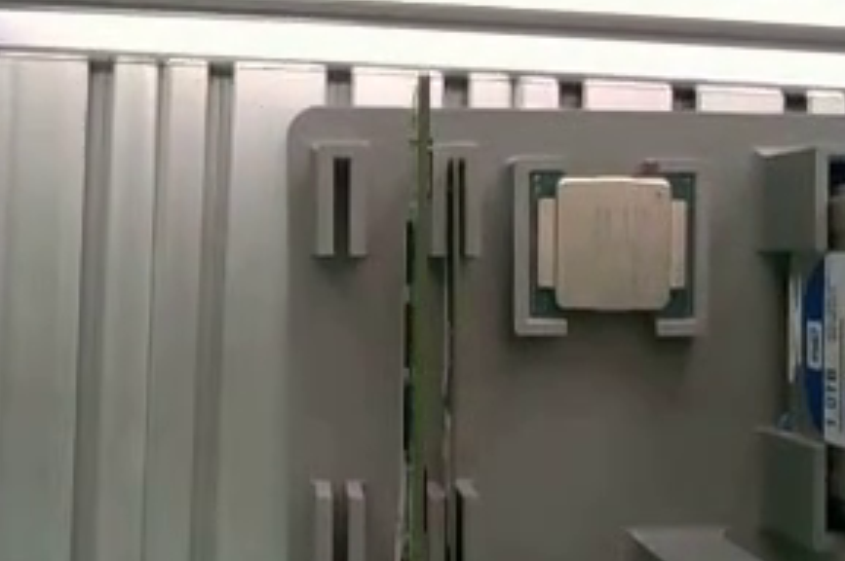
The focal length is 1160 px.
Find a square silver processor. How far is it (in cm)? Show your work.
Pixel: (621, 229)
Opposite edges: (542, 243), (685, 243)
Size in the image = 685 − 542 = 143 px
True size ≈ 4.8 cm
Distance = focal length × true size / size in the image = 1160 × 4.8 / 143 = 38.9 cm
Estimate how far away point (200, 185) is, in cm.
38.7
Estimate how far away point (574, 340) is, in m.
0.386
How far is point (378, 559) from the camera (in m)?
0.379
